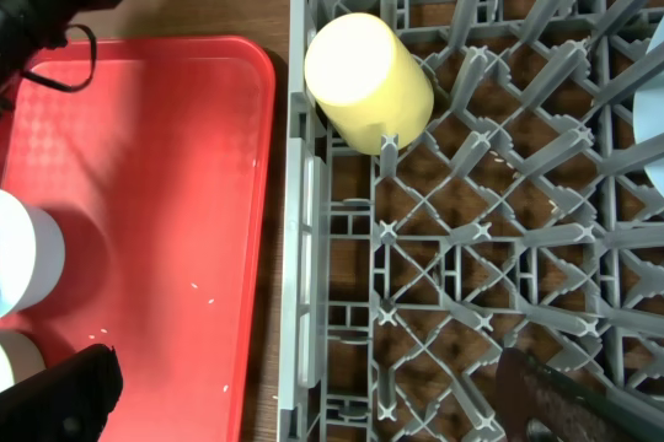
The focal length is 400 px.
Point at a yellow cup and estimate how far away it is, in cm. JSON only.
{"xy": [368, 76], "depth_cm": 23.3}
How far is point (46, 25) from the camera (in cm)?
29.0
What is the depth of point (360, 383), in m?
0.311
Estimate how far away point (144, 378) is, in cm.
35.0
